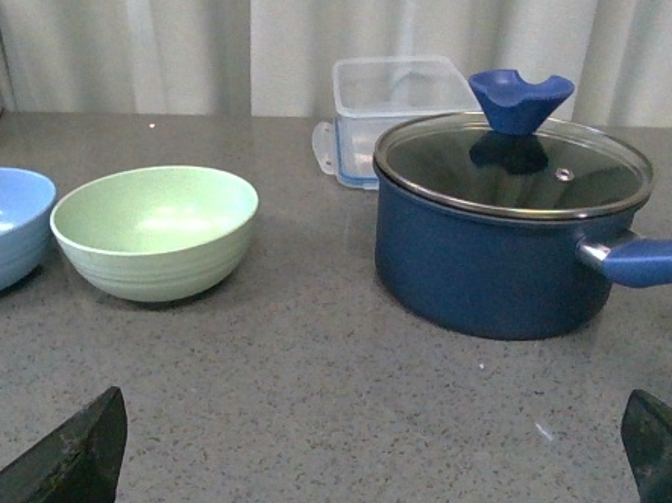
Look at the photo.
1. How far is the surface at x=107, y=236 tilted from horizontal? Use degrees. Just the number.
58
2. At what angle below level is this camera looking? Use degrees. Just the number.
29
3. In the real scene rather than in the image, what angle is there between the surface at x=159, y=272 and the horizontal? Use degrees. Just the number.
77
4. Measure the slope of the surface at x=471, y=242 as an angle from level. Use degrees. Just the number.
86
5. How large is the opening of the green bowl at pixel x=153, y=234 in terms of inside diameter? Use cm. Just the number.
12.7
